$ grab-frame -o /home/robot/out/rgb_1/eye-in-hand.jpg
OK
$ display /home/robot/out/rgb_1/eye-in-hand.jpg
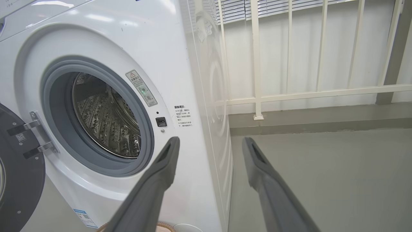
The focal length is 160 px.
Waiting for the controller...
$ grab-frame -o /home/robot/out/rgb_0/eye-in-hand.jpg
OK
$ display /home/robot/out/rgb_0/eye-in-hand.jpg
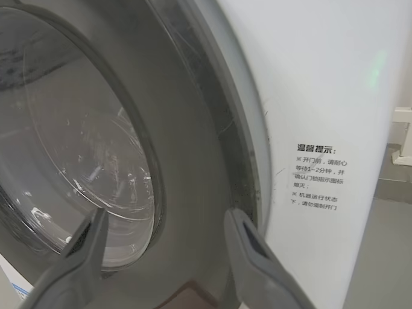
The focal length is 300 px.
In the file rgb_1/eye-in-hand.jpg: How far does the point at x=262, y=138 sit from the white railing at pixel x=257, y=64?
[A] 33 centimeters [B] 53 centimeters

B

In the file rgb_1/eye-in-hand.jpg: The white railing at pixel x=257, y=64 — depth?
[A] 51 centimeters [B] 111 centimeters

B

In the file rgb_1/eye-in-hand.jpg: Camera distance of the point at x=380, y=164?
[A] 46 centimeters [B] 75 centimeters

B

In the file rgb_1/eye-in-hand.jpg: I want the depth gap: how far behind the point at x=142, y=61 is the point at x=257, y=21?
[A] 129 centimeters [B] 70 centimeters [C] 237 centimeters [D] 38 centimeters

B

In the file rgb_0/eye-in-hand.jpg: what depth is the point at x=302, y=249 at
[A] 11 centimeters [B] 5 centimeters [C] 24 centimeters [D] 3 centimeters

C

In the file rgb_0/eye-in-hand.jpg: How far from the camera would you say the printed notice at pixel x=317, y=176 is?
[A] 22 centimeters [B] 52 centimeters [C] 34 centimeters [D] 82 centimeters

A

